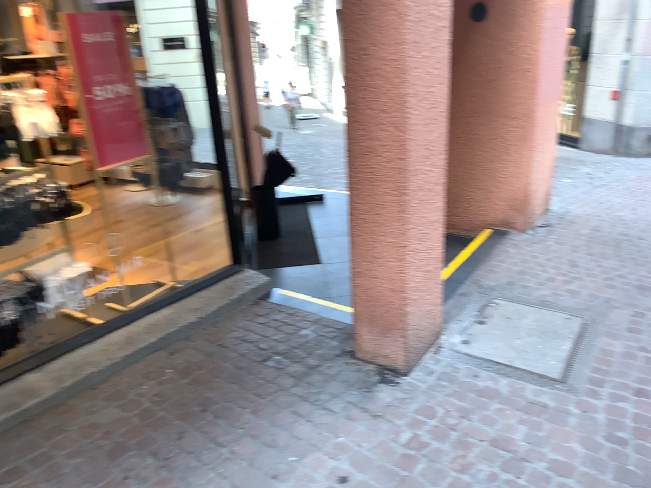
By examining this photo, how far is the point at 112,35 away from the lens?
286cm

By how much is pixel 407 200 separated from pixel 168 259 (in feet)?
10.2

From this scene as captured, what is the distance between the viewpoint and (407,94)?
7.09 ft

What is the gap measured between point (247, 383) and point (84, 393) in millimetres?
738

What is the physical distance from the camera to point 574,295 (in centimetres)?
351

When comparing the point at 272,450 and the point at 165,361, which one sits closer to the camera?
the point at 272,450

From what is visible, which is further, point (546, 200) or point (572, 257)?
point (546, 200)

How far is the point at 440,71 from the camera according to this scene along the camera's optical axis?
2.13m

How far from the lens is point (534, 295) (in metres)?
3.53

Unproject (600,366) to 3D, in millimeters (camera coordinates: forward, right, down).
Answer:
(2713, 1411, 613)

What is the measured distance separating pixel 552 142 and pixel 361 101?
9.48 ft

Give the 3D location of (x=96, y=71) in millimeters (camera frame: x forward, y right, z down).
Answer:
(2846, -1179, -915)

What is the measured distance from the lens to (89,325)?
9.20 feet

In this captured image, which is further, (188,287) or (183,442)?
(188,287)

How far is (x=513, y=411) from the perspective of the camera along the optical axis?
93.7 inches

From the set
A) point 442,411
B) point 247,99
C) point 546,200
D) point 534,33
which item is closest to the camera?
point 442,411

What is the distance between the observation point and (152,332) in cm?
288

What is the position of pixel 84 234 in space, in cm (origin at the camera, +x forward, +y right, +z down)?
(414, -181, -8)

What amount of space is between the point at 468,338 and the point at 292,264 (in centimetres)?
200

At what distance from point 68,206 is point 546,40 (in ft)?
11.7

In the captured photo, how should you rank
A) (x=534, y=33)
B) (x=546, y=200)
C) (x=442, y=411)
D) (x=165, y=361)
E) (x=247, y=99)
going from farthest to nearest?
(x=546, y=200) → (x=534, y=33) → (x=247, y=99) → (x=165, y=361) → (x=442, y=411)

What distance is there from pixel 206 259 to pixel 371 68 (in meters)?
3.08

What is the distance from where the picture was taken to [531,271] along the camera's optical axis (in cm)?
389
